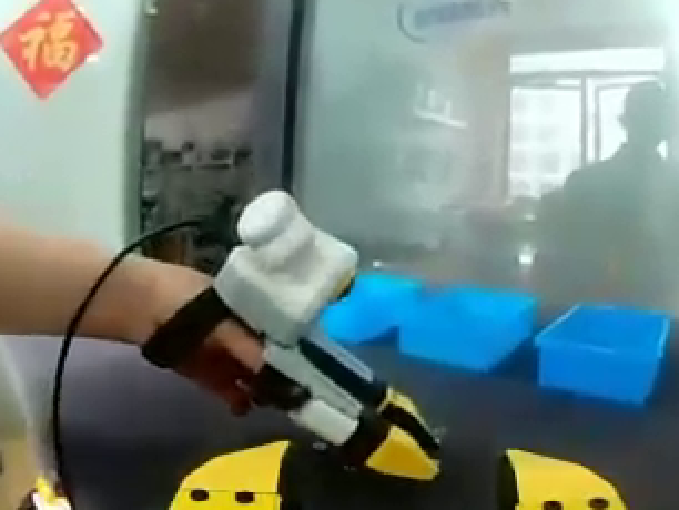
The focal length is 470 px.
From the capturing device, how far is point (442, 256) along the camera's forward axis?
33.90 inches

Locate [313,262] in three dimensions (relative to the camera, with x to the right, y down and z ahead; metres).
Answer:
(-0.015, 0.004, 0.268)

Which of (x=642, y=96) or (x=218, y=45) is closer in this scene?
(x=642, y=96)

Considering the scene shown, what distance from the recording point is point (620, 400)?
0.350m

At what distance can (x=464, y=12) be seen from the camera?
2.505 feet

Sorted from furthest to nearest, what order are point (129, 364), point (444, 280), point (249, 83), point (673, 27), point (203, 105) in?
point (203, 105), point (249, 83), point (444, 280), point (673, 27), point (129, 364)

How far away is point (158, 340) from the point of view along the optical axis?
276mm

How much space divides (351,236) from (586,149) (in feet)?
1.695

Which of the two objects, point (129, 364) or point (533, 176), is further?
point (533, 176)

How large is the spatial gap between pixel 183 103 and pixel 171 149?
176 mm

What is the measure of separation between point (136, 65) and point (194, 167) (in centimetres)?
58.2

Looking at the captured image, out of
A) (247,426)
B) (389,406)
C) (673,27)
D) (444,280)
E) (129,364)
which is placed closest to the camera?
(389,406)

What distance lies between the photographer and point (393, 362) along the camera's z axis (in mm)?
495

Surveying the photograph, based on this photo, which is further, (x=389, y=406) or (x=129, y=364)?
(x=129, y=364)

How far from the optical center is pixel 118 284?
0.904ft

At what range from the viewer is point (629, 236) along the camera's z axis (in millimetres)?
627

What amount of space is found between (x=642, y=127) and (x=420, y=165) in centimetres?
41.4

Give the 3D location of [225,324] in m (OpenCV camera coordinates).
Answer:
(-0.069, 0.042, 0.277)

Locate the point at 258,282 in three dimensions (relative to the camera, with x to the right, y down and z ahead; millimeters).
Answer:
(-46, 16, 266)

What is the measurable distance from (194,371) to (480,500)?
0.198m

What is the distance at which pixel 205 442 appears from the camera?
1.053 ft

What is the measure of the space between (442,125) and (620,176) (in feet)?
1.106

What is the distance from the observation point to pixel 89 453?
286 mm
